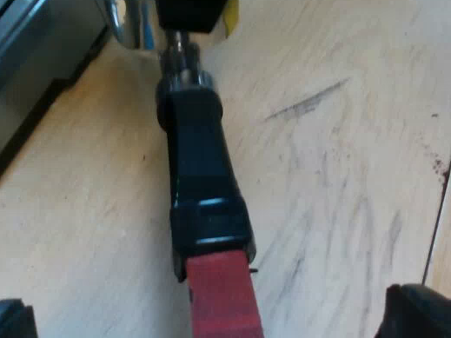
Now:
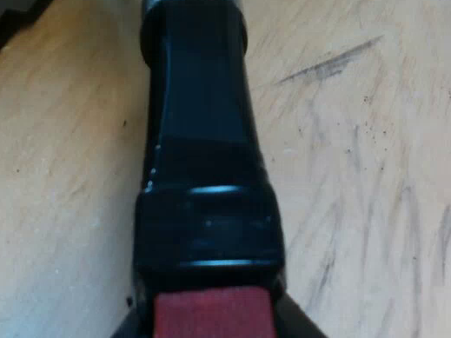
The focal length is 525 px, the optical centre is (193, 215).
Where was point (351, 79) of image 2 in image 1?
[323, 114]
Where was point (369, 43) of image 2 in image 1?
[339, 84]
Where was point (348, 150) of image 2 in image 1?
[317, 171]
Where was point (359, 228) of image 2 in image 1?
[324, 232]
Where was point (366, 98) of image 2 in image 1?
[334, 129]
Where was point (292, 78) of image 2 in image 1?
[275, 116]
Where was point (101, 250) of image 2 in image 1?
[127, 254]
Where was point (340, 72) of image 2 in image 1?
[313, 109]
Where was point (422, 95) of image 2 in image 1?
[381, 124]
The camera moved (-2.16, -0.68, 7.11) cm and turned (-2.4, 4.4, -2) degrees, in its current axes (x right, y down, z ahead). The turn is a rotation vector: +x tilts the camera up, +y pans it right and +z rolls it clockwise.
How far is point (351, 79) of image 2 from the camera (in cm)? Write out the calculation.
Match in image 1: (323, 114)
Lens distortion: small
With the camera's turn undone = (323, 114) rotated by (2.4, -4.4, 2) degrees = (286, 97)
Disparity in x = 286 − 351 = -65 px
Pixels from centre = 286 − 193 = 93 px
Depth = (focal length × move right − pixels from centre × move ahead) / disparity = (525 × (-2.16) − 93 × 7.11) / (-65) = (-1134 − 661.23) / (-65) = -1795.23 / (-65) = 27.6 cm
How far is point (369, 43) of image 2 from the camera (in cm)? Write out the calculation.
Match in image 1: (339, 84)
Lens distortion: small
With the camera's turn undone = (339, 84) rotated by (2.4, -4.4, 2) degrees = (303, 68)
Disparity in x = 303 − 369 = -66 px
Pixels from centre = 303 − 193 = 110 px
Depth = (focal length × move right − pixels from centre × move ahead) / disparity = (525 × (-2.16) − 110 × 7.11) / (-66) = (-1134 − 782.1) / (-66) = -1916.1 / (-66) = 29.0 cm
